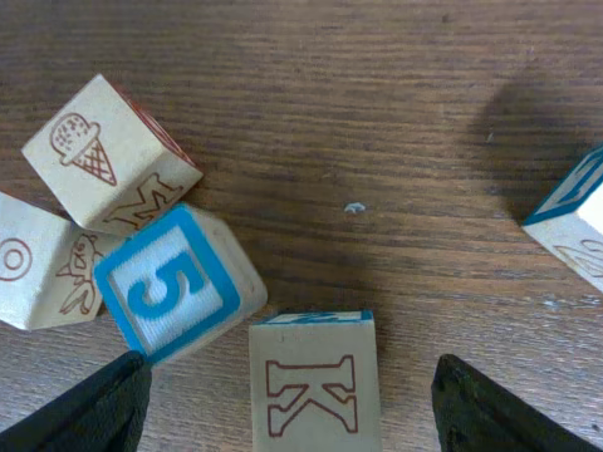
Along the camera's viewing axis, the surface at column 565, row 357 is 4.6 in out.
The surface at column 562, row 202 lies at roughly 4.1 in from the camera.
The distance between the lens and the surface at column 401, row 161 is 5.1 in.
The distance separating the surface at column 565, row 357 and the surface at column 562, row 202 is roughly 1.8 in.
From the lens, the surface at column 133, row 222 is about 4.8 in away.
Ranking the surface at column 478, row 256 and the surface at column 25, row 69 by depth, the farther comes out as the surface at column 25, row 69.
Between the surface at column 25, row 69 and the surface at column 478, row 256, the distance is 6.9 in.
